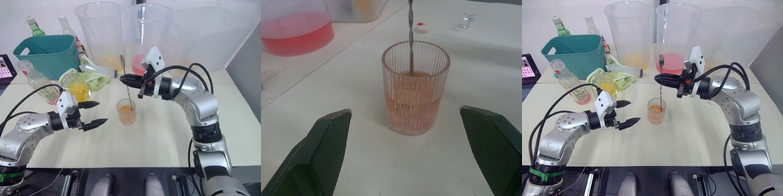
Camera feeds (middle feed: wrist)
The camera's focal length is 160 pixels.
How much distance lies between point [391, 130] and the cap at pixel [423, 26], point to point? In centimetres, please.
I get 30.8 centimetres.

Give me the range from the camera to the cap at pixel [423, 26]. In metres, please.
Estimated at 0.410 metres.

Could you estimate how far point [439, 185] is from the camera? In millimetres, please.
Depth: 161 millimetres.

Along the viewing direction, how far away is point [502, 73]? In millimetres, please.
Point [502, 73] sits about 280 millimetres away.

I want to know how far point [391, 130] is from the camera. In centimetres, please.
I'd say 21.4 centimetres.

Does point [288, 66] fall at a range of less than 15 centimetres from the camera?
no

